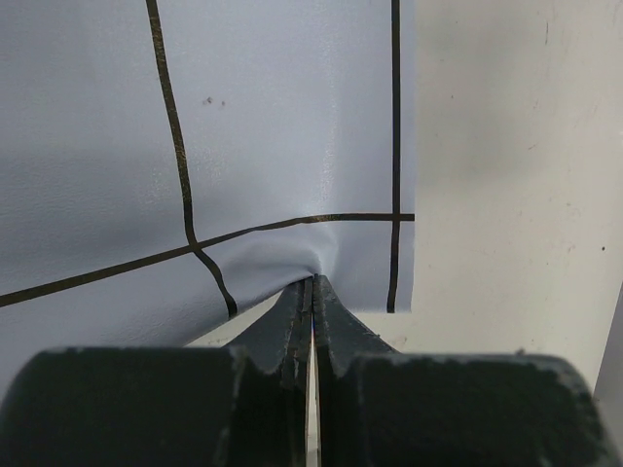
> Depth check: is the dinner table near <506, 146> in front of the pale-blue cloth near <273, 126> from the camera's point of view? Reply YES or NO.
NO
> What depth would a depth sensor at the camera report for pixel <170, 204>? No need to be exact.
About 12 centimeters
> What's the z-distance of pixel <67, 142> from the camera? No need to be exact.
About 10 centimeters
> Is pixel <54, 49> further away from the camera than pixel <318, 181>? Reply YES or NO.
NO
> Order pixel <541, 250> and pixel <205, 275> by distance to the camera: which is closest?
Pixel <205, 275>
